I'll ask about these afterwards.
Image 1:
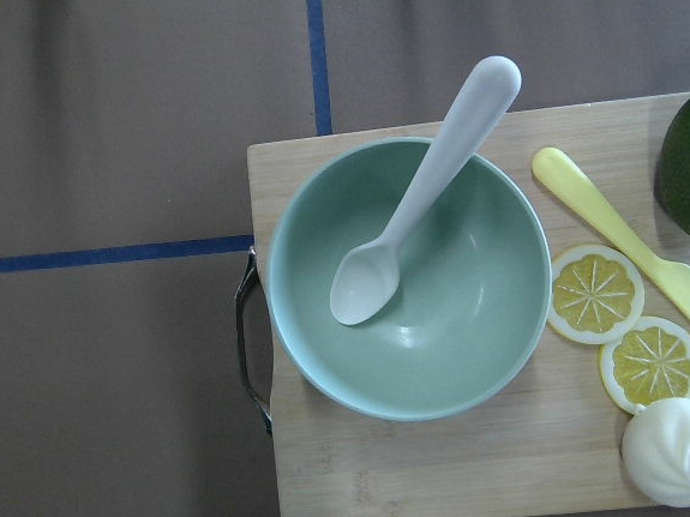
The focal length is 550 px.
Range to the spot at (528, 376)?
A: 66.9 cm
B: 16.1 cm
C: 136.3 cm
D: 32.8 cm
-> D
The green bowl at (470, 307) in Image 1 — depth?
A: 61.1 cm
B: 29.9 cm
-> B
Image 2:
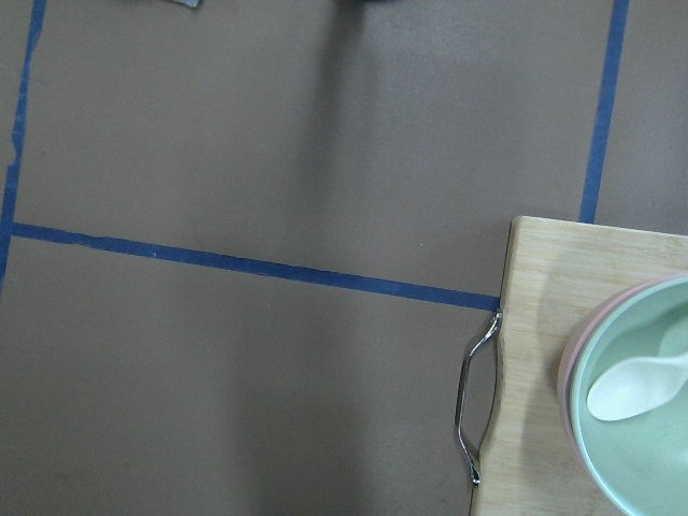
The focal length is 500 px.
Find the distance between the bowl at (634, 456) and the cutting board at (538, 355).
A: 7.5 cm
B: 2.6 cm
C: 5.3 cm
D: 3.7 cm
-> A
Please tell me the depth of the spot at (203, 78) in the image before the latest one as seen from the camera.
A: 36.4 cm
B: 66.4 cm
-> A
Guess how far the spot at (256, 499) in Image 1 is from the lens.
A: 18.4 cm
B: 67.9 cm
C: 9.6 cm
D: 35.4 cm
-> D
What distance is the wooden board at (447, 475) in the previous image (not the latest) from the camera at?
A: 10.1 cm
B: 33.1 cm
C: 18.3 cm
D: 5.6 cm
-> B
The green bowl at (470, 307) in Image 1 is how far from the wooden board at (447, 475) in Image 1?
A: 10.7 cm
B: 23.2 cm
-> A
